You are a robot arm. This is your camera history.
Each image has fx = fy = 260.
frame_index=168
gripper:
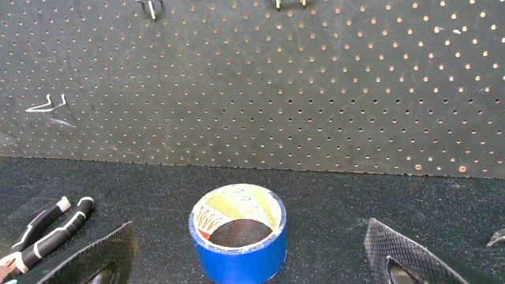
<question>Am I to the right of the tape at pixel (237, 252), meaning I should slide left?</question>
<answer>yes</answer>
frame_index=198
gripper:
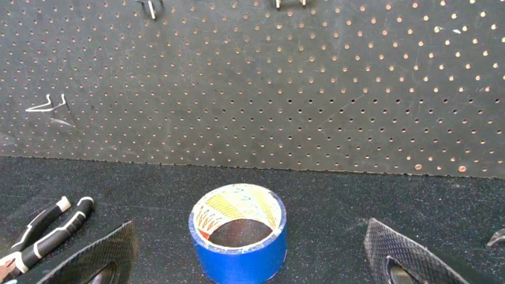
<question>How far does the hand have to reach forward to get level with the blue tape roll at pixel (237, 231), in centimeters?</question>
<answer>13.5</answer>
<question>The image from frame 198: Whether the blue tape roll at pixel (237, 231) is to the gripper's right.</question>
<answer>no</answer>
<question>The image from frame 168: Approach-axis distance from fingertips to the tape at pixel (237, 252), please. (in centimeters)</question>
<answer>6.7</answer>
